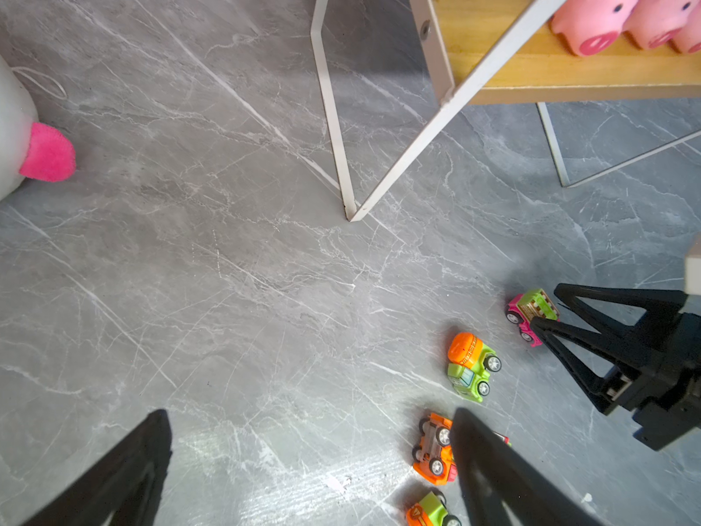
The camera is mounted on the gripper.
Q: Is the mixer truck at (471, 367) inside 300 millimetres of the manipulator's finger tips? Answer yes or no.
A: yes
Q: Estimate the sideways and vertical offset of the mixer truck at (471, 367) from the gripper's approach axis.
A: right 142 millimetres, down 112 millimetres
